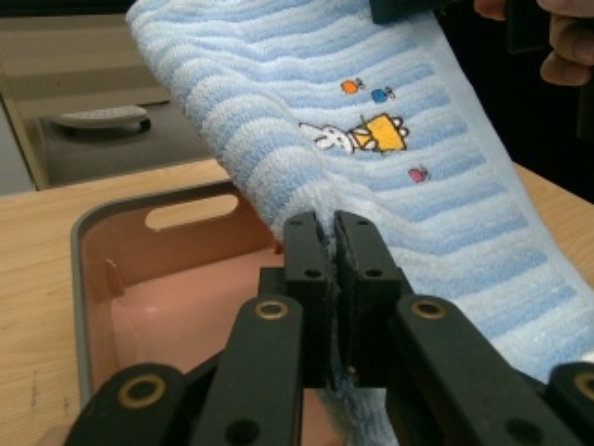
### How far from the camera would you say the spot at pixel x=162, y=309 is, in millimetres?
The camera is 347 mm from the spot at pixel x=162, y=309.

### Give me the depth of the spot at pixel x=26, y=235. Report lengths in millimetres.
Maybe 413 mm.

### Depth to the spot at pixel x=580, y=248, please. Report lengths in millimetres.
That's 466 mm.

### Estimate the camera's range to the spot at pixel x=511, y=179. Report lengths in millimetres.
193 mm or so.

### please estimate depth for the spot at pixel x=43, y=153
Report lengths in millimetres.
About 1577 mm.

